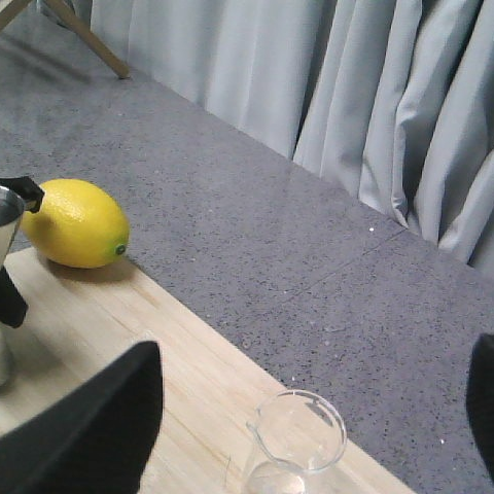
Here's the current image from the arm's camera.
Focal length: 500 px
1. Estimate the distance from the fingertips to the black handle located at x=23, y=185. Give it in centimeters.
28.8cm.
